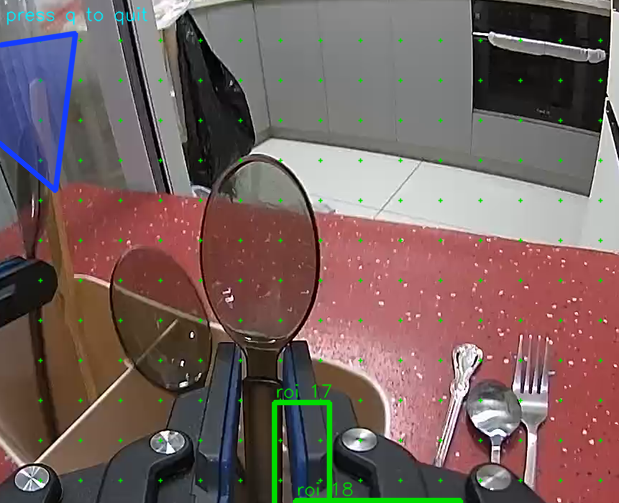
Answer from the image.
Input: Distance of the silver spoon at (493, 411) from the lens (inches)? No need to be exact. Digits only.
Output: 9
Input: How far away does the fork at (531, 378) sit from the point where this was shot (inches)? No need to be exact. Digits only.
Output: 10
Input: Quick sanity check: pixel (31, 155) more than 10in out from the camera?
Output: no
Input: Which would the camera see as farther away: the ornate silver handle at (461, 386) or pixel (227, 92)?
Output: pixel (227, 92)
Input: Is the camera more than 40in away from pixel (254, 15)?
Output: yes
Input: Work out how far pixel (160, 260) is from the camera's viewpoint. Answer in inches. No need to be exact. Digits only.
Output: 5
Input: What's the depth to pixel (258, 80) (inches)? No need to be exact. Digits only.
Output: 82
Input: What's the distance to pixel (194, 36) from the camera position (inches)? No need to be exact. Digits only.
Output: 32
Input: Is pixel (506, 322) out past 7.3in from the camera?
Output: yes
